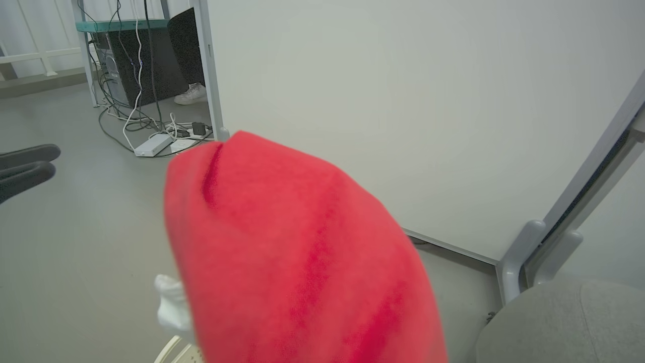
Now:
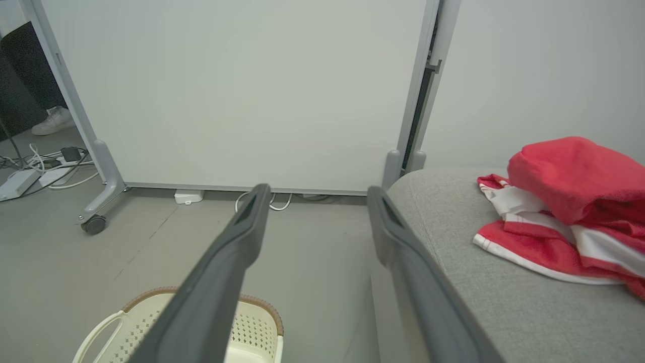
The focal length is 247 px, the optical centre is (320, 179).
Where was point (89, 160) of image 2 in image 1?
[212, 138]
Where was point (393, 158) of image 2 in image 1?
[535, 229]
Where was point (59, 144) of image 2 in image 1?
[191, 117]
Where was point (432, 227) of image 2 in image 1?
out of view
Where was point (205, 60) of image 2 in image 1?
[341, 74]
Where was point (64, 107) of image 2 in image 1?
[203, 85]
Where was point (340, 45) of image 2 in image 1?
[509, 82]
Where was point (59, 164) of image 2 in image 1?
[188, 135]
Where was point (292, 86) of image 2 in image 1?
[429, 118]
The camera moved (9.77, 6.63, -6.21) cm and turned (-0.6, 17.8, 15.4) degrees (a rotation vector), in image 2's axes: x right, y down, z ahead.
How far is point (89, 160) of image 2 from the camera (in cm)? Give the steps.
Match in image 1: (212, 138)
Lens distortion: too large to triangulate
Depth ≈ 111.0 cm
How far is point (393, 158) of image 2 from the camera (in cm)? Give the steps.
Match in image 1: (535, 229)
Lens distortion: too large to triangulate
Depth ≈ 76.8 cm
